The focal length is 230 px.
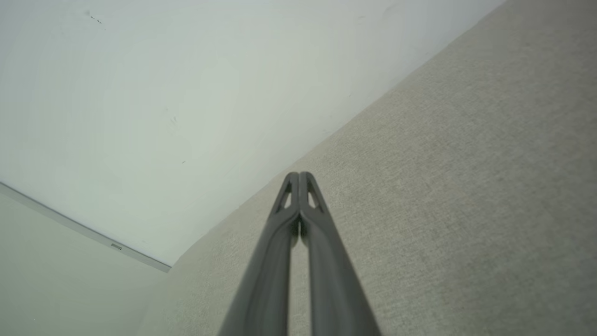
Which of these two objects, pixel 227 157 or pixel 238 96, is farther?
pixel 227 157

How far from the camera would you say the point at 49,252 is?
2.541 feet

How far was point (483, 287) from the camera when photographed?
5.34 inches

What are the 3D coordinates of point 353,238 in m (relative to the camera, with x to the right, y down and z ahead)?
(0.056, 0.074, 0.228)

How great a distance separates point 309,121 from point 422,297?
48.8 cm

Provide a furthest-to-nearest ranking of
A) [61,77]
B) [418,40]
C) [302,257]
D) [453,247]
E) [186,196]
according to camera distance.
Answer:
[186,196] > [61,77] > [418,40] > [302,257] > [453,247]

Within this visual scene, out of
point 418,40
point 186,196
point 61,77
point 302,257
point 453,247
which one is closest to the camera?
point 453,247

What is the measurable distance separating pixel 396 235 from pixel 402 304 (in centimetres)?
5.4

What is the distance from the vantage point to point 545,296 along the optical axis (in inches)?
4.48

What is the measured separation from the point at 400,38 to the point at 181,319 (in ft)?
2.28

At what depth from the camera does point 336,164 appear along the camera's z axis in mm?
342

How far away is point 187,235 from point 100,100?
21.46 inches

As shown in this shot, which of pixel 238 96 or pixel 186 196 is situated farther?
pixel 186 196

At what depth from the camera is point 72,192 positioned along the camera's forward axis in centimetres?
77.5

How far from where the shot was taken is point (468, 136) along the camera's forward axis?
0.21 meters

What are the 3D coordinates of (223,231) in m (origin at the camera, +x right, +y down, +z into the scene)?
(-0.167, 0.150, 0.518)

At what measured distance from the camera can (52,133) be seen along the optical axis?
644 mm

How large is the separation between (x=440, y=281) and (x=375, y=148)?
0.17 m

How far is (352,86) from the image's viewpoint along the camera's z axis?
543 mm

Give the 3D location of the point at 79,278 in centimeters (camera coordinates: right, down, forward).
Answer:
(-80.3, 42.3, 80.5)

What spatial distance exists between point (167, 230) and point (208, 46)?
0.70 m

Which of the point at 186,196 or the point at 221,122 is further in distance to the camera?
the point at 186,196

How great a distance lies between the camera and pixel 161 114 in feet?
1.96
